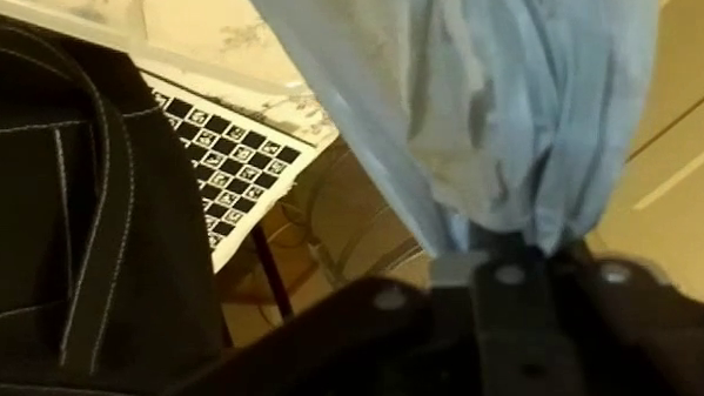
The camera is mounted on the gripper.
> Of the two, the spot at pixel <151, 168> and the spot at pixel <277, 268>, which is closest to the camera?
the spot at pixel <151, 168>
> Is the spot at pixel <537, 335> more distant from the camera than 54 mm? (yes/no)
yes
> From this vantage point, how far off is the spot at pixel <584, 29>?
around 130 mm
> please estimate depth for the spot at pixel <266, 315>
around 2724 mm
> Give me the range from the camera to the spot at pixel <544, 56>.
around 132 mm
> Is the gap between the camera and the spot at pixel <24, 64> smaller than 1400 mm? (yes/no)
yes
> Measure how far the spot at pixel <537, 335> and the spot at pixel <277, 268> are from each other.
around 2368 mm
